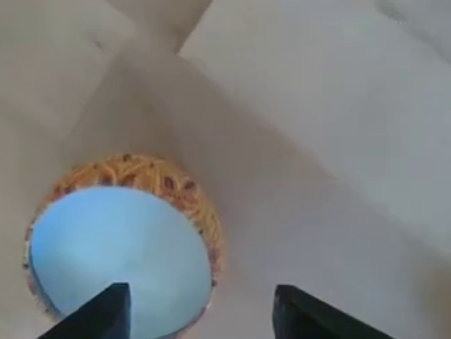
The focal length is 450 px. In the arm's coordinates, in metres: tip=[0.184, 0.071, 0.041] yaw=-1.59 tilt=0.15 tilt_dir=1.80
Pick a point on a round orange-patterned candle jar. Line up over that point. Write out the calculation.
Round orange-patterned candle jar: at (126, 224)
Where the gripper would land: (213, 262)
Error right in the picture ≈ -0.025 m
Error up in the picture ≈ 0.011 m
Picture right, in the arm's axes = (cos(yaw), sin(yaw)) = (cos(-1.59), sin(-1.59)) = (-0.019, -1.000)
Picture up, in the arm's axes = (-sin(yaw), cos(yaw)) = (1.000, -0.019)
Move = error right × picture right + error up × picture up = -0.025 × (-0.019, -1.000) + 0.011 × (1.000, -0.019) = (0.011, 0.025) m
Goal = tip + move = (0.184, 0.071) + (0.011, 0.025) = (0.195, 0.096) m
Length of the move = √(0.011² + 0.025²) = 0.027 m
Lined up to begin with (within 0.02 m)? 0.027 ≥ 0.02, so no
